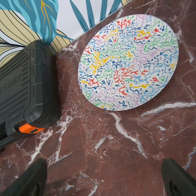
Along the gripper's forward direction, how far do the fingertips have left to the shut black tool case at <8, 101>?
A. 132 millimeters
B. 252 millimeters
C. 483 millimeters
B
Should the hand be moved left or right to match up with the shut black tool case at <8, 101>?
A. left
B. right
A
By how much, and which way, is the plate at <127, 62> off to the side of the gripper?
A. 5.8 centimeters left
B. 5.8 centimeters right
B
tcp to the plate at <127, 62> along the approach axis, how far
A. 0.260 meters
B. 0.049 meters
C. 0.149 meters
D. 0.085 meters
A
